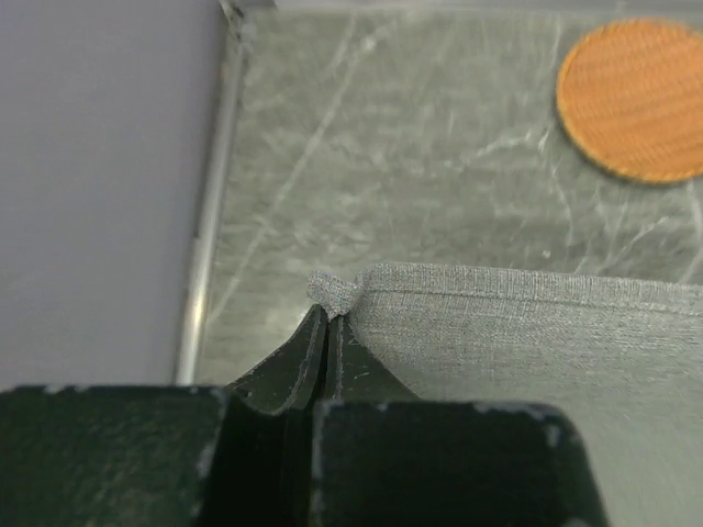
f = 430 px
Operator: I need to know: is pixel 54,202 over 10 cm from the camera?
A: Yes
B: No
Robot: A: Yes
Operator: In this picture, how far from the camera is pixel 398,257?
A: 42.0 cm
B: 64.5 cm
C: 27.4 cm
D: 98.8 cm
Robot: A: 42.0 cm
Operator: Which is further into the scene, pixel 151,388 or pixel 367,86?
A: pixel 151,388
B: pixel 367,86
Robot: B: pixel 367,86
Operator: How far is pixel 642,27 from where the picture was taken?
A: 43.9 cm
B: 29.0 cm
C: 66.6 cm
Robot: A: 43.9 cm
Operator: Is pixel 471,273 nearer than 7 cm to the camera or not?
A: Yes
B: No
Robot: B: No
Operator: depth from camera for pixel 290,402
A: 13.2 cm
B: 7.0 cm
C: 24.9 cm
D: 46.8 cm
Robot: B: 7.0 cm
